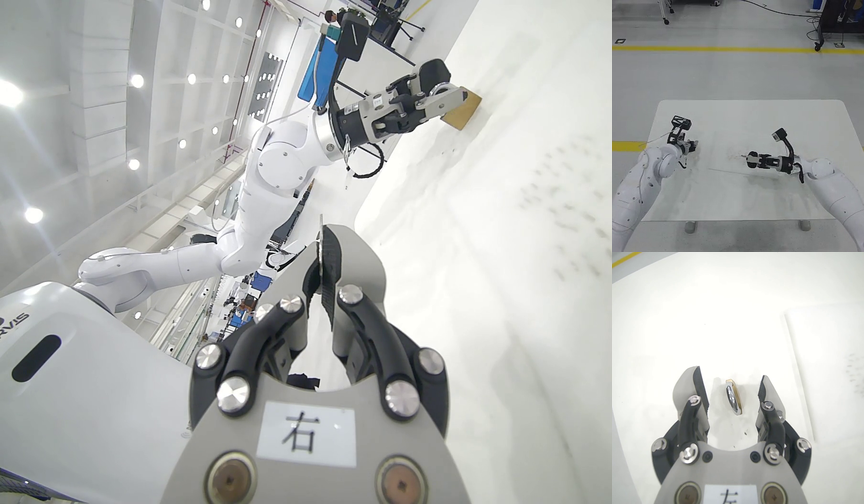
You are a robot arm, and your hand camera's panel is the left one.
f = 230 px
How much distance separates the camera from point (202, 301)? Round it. 5.13 m
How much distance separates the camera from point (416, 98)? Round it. 0.27 m
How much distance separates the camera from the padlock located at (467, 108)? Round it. 0.28 m
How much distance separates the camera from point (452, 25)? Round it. 2.18 m
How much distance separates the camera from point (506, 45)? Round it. 0.26 m
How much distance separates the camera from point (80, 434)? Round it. 0.25 m
